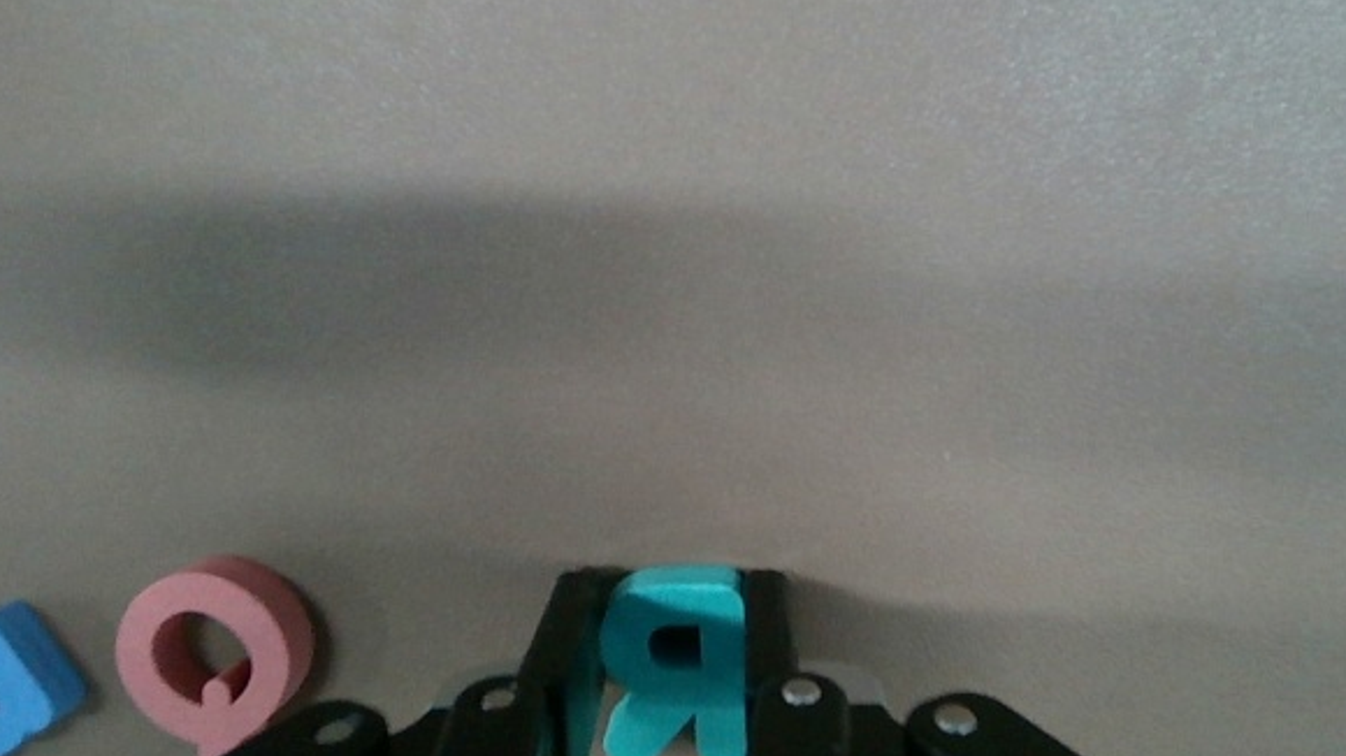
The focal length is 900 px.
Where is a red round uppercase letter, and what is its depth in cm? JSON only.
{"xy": [203, 706], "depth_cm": 15.9}
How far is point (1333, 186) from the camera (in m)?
0.140
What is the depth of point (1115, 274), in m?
0.144
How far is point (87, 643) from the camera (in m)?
0.168
